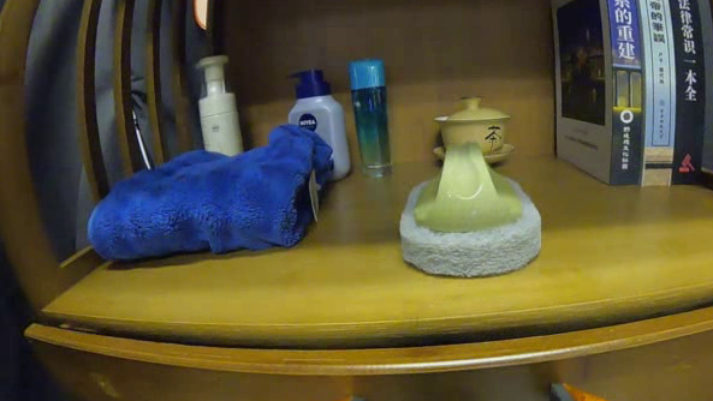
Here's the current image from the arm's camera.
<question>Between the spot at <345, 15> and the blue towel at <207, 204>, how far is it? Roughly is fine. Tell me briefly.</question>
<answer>Close to 35 centimetres.</answer>
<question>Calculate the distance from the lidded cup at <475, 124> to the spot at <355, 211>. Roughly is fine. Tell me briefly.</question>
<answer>approx 17 centimetres</answer>
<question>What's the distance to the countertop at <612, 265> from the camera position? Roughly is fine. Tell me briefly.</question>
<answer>The camera is 16 centimetres from the countertop at <612, 265>.</answer>
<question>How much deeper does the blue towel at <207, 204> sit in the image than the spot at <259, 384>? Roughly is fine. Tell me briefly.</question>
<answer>Around 9 centimetres deeper.</answer>
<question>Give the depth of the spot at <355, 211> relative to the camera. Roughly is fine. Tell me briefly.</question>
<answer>Roughly 30 centimetres from the viewpoint.</answer>
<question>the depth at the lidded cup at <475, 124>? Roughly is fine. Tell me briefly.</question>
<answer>38 centimetres or so.</answer>
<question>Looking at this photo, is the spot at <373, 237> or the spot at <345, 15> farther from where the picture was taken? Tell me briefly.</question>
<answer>The spot at <345, 15> is further away.</answer>
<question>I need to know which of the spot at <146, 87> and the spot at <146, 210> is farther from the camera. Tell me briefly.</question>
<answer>Looks like the spot at <146, 87>.</answer>
